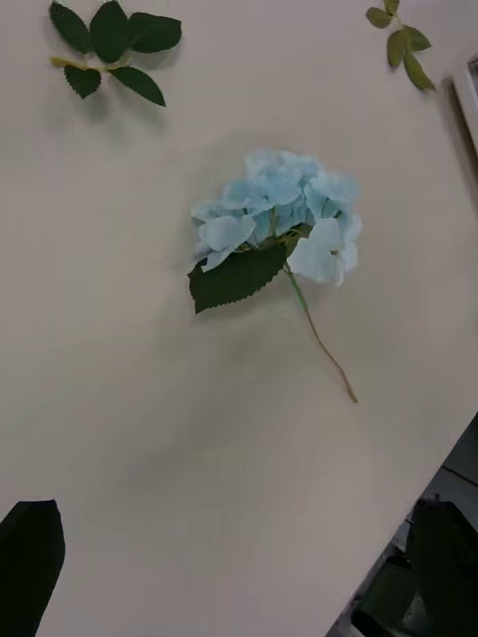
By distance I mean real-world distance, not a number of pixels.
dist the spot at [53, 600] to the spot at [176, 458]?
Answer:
around 14.0 centimetres
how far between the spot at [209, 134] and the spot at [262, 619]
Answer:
around 50.7 centimetres
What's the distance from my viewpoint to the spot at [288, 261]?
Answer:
around 33.3 centimetres
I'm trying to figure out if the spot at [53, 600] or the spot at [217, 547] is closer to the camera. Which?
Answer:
the spot at [53, 600]
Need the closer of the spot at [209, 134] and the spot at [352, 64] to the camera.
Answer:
the spot at [209, 134]
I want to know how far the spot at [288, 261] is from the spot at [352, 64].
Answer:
around 36.6 centimetres
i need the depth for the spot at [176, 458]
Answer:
around 36.2 centimetres
